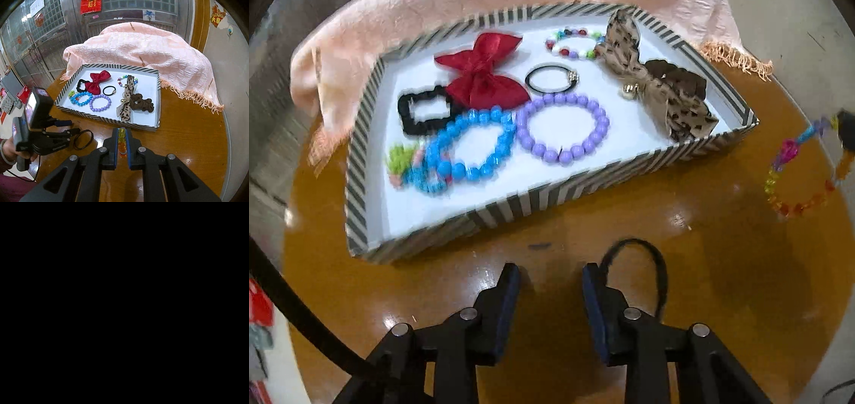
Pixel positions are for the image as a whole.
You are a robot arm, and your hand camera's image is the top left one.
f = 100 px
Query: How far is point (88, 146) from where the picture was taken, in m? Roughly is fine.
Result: 0.22
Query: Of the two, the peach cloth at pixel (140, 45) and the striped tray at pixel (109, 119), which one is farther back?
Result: peach cloth
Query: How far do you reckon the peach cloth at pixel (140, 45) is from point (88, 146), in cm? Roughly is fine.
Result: 44
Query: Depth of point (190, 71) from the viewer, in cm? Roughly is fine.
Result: 24
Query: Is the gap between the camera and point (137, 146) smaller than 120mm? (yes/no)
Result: Yes
